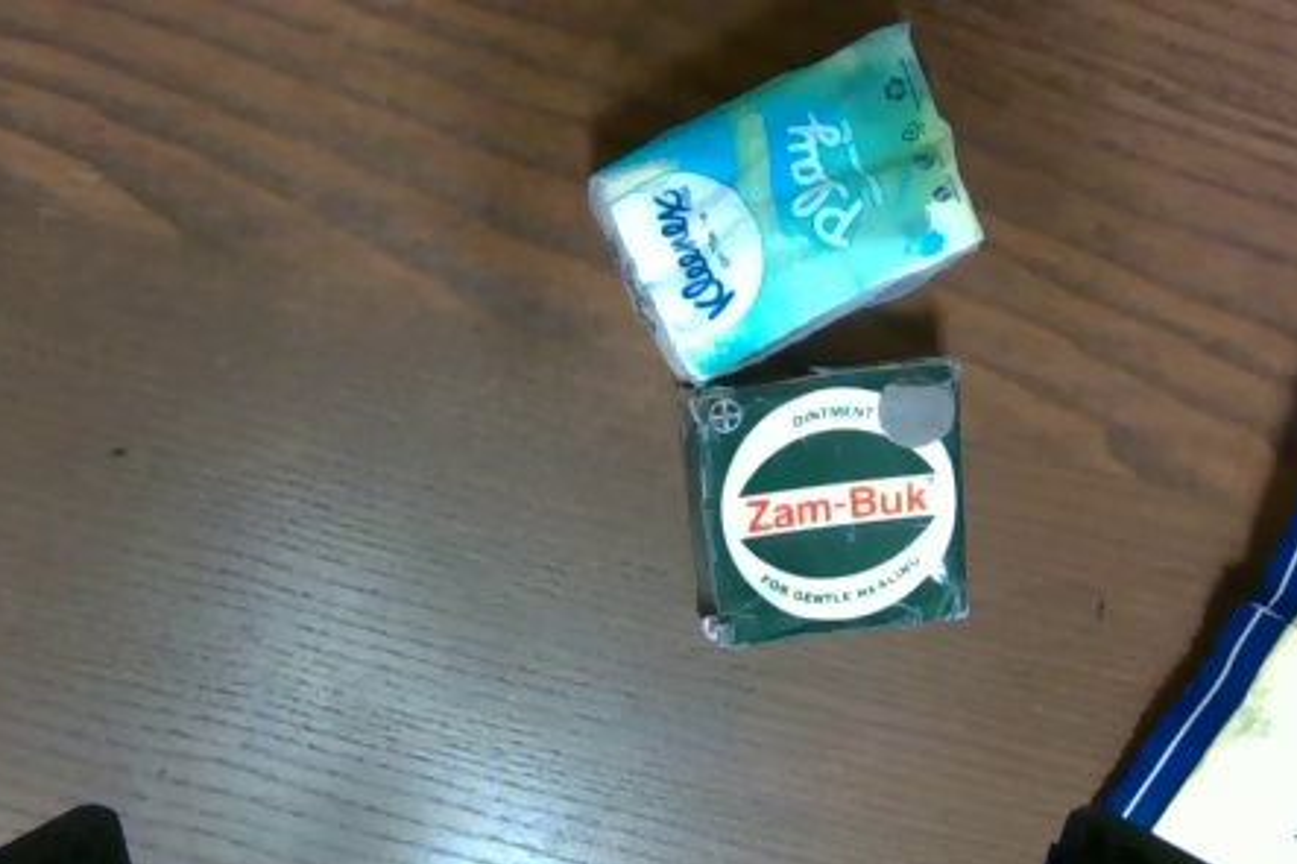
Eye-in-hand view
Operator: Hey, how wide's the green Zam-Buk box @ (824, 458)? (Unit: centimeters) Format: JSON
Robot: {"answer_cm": 6.3}
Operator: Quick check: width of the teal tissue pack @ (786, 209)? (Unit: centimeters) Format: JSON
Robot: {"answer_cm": 5.0}
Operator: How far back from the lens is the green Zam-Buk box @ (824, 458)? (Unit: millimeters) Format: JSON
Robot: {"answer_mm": 222}
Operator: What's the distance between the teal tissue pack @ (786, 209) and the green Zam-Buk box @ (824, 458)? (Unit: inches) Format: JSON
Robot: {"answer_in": 2.2}
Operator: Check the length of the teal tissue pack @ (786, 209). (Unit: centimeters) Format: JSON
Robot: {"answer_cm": 7.5}
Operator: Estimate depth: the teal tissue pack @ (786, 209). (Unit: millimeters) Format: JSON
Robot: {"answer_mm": 202}
